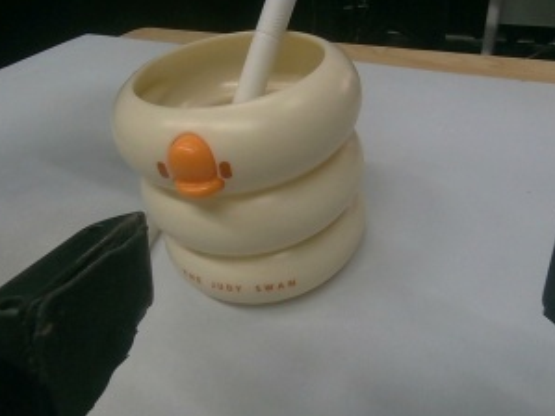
1. From the camera's point of view, which is nearer: point (550, 166) or point (340, 130)?
a) point (340, 130)
b) point (550, 166)
a)
2. Estimate the distance that separates point (388, 130) and point (312, 10).
a) 36 in
b) 24 in
c) 54 in
c)
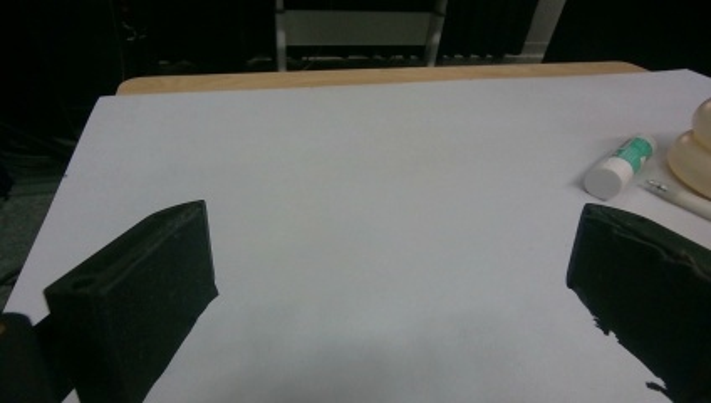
3. From the camera's point of view, which is nearer: point (544, 160) or point (399, 29)?
a) point (399, 29)
b) point (544, 160)
b)
4. Estimate the distance that separates point (98, 143) and point (146, 204). Roughly is fine.
4 in
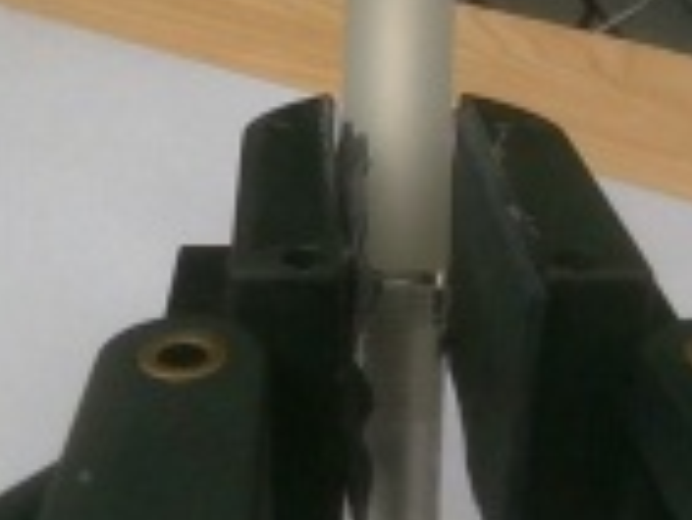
5. From the camera's point of view, which is nearer: point (139, 512) or point (522, 208)?
a) point (522, 208)
b) point (139, 512)
b)
6. Estimate the distance that separates point (522, 208) and point (684, 301).
a) 3 in
b) 5 in
c) 10 in
c)
